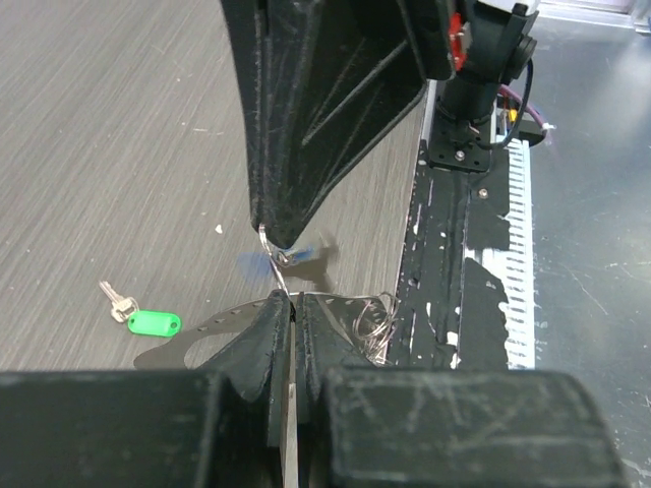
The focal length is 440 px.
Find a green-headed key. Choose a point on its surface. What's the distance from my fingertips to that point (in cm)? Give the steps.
Where the fingertips would meet: pixel (290, 299), depth ~ 14.9 cm
Green-headed key: pixel (159, 324), depth ~ 40.5 cm
Ahead = object depth - fingertip depth = 40.5 - 14.9 = 25.6 cm
Right of the fingertips ~ -12.6 cm
Down from the fingertips ~ 5.4 cm
Straight-line distance = sqrt(ahead**2 + right**2 + down**2) = sqrt(25.6**2 + (-12.6)**2 + 5.4**2) = 29.0 cm
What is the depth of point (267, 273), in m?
0.438
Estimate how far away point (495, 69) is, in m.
0.449
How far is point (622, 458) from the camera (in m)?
0.343
